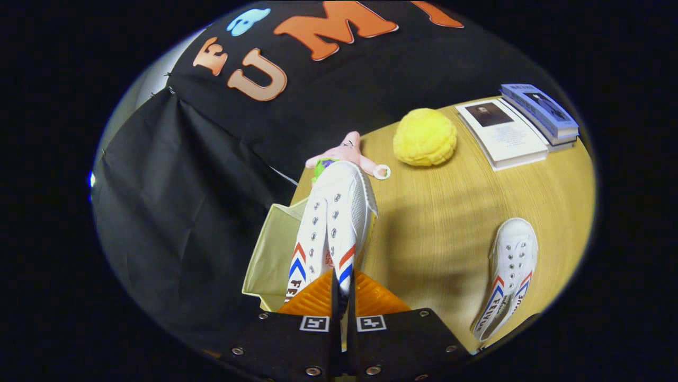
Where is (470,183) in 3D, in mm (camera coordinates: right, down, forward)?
(259, -33, 287)

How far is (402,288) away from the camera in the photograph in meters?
0.26

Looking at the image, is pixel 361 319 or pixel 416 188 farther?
pixel 416 188

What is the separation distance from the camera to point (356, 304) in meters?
0.09

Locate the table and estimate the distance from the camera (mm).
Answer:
[451,213], 288 mm

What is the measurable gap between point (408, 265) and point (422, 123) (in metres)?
0.33

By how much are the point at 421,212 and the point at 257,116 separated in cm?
87.2

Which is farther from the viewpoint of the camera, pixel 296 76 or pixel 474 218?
pixel 296 76

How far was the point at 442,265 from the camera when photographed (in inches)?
9.65

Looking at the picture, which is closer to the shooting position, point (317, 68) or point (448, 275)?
point (448, 275)

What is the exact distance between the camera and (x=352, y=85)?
52.9 cm

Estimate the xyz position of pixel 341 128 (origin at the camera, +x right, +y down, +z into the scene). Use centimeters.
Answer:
(-0.9, -36.3, 73.0)

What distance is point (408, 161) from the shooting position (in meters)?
0.36

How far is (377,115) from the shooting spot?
632 millimetres

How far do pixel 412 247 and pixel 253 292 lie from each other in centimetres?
36.7

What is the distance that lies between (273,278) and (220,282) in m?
0.62

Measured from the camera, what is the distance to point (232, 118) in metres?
0.70

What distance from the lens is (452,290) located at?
0.20 meters
